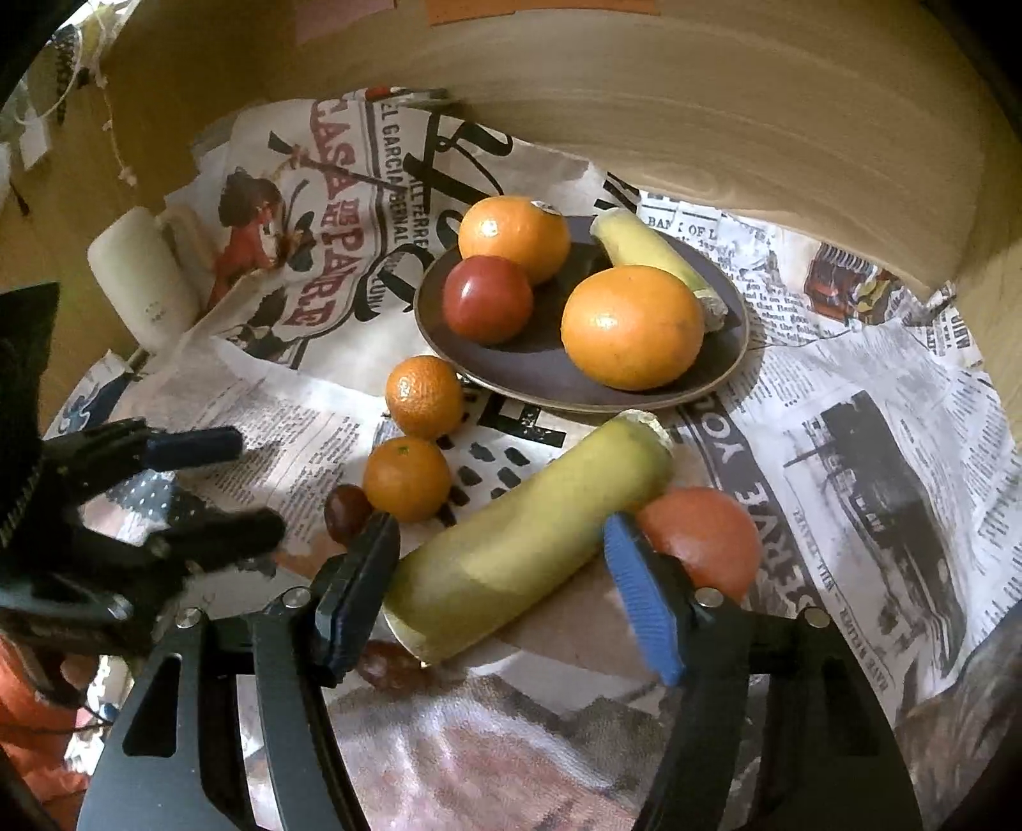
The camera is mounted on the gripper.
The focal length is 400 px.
The dark plate at 530,367 and the red fruit at 487,293 are 4 centimeters apart.
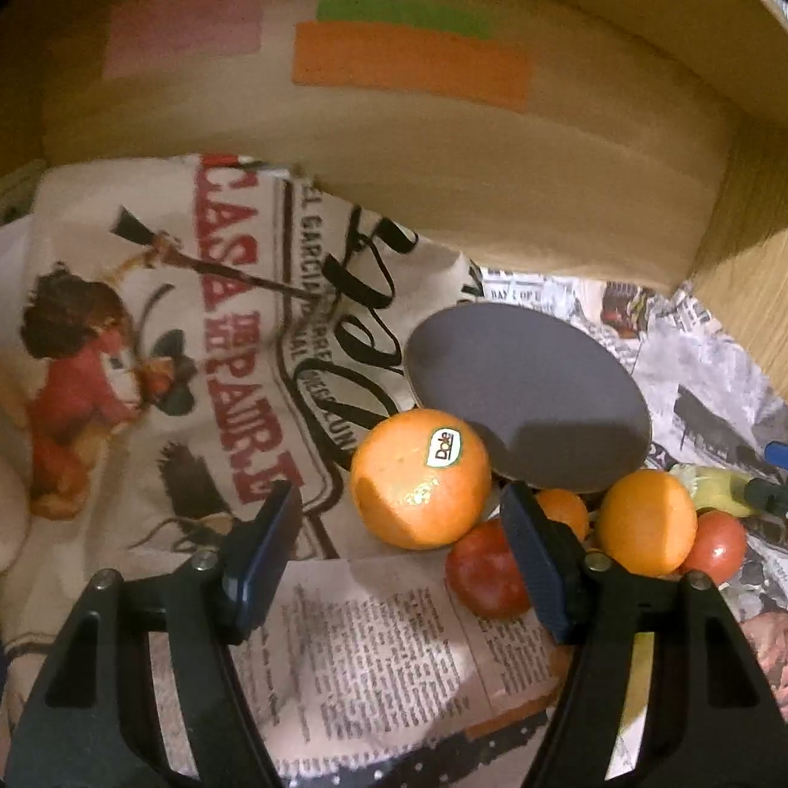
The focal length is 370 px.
The red fruit at 484,576 and the grey round plate at 558,414 are 15 centimeters apart.
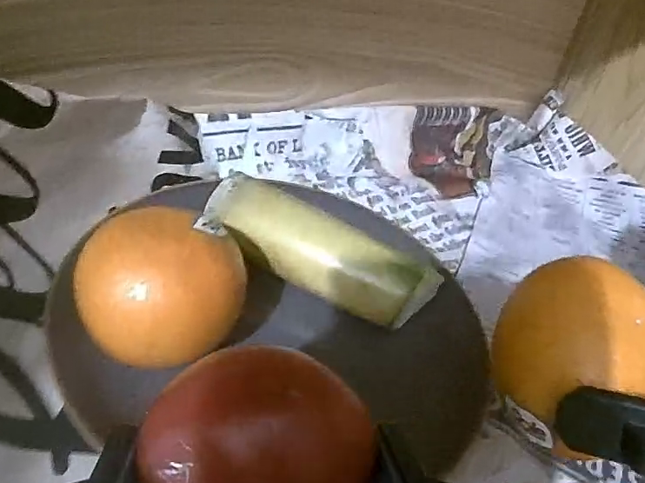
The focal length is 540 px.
The smooth grey plate at 421,376 and the dark red apple at 256,446 are 15 centimeters apart.
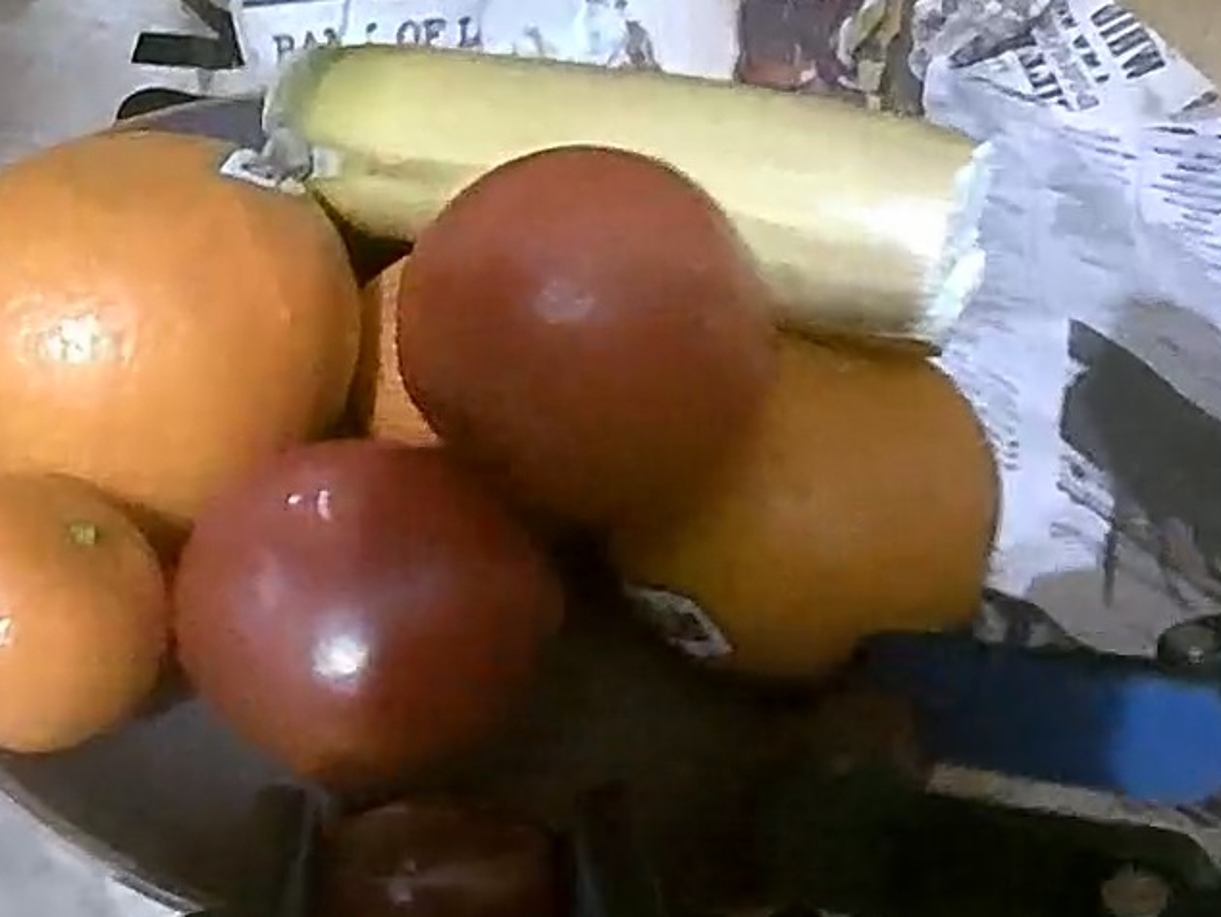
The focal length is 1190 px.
The small dark brownish-red fruit at 582,307 and the small orange at 37,603 are 7 centimeters apart.
